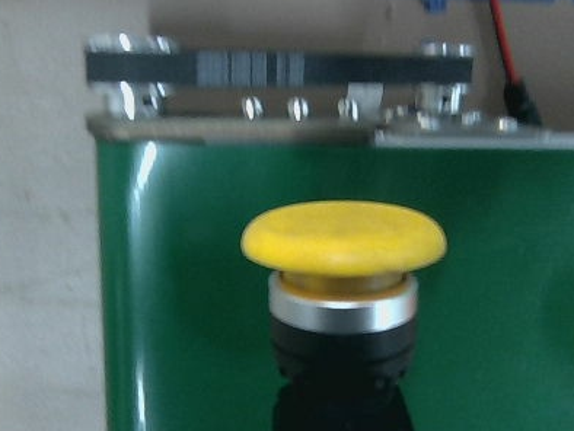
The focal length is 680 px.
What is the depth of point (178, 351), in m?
0.202
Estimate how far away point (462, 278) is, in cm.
20.4
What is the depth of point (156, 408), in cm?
20.6
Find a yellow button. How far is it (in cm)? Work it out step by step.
Pixel: (318, 239)
Endpoints: (242, 239), (445, 239)
Apparent span = 445 − 242 = 203 px
True span ≈ 4.2 cm
Distance = focal length × true span / apparent span = 680 × 4.2 / 203 = 14.1 cm
